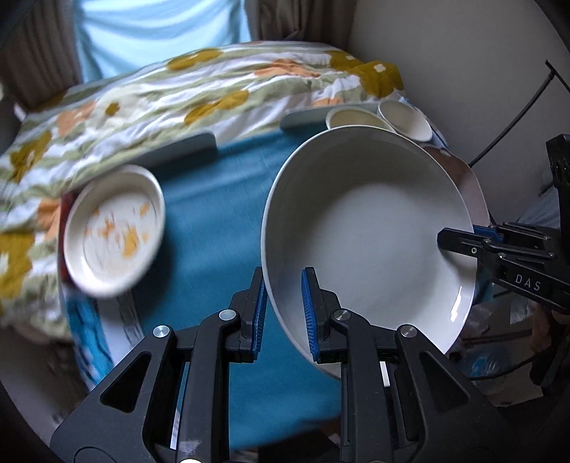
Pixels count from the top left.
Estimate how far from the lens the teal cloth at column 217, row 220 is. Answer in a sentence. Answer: From where the picture was taken, the teal cloth at column 217, row 220 is about 26.2 cm away.
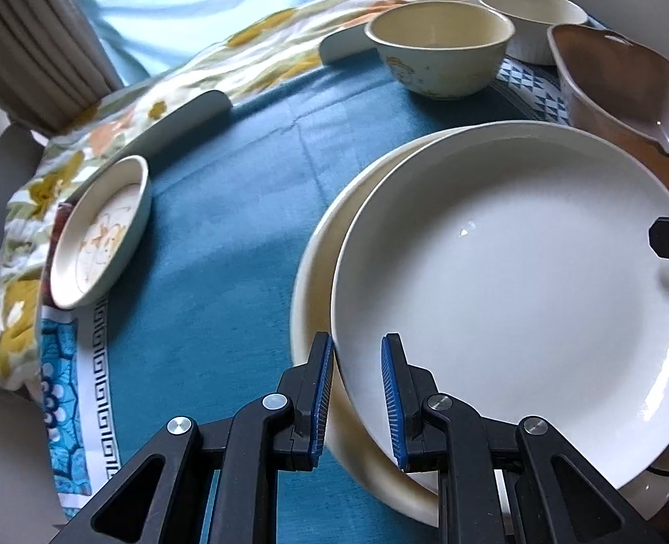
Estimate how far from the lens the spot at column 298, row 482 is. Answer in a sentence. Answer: From where the picture was taken, the spot at column 298, row 482 is about 13.9 cm away.
